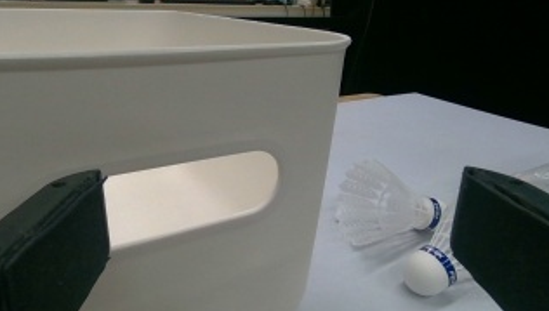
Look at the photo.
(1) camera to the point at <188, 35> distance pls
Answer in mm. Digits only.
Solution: 309
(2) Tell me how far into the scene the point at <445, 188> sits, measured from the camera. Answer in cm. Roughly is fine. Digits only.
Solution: 38
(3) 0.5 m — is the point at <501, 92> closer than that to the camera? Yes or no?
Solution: no
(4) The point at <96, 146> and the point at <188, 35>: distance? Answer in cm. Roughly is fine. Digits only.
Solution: 23
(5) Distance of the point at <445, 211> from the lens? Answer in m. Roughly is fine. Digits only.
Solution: 0.33
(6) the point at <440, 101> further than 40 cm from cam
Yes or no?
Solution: yes
